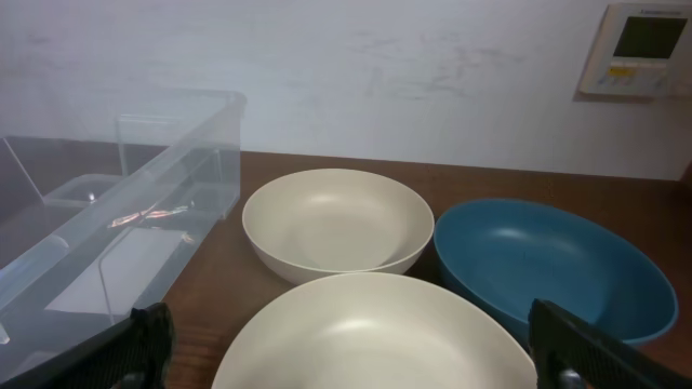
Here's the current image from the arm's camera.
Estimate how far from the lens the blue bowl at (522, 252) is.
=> 39 cm
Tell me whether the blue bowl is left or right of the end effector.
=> Right
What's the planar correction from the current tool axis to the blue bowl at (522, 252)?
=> Right by 20 cm, down by 15 cm
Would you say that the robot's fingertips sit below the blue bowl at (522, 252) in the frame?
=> Yes
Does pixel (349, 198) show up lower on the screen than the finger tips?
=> No
